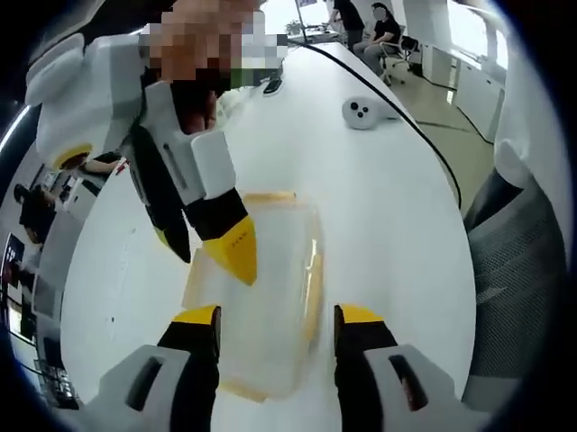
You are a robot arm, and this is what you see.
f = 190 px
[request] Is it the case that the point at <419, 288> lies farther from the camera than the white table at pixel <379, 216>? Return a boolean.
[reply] False
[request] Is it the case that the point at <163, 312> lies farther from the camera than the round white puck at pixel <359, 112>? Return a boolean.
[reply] False
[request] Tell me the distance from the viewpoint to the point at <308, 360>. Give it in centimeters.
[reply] About 15.5 cm from the camera.
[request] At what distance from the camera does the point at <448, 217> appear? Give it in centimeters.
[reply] 19.0 cm from the camera.
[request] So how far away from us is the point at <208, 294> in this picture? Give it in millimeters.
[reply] About 219 mm.
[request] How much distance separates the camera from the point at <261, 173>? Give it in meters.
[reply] Its depth is about 0.308 m.
